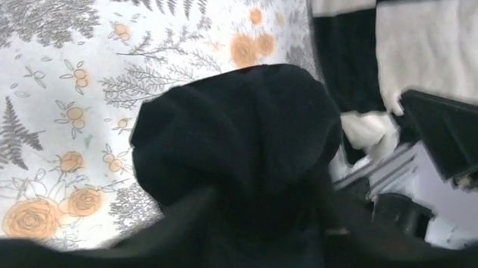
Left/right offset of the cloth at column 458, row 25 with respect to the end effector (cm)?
right: 22.5 centimetres
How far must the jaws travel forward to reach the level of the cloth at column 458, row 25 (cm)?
~27.5 centimetres
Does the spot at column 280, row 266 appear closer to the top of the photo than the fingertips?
no
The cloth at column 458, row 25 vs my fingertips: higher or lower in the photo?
higher
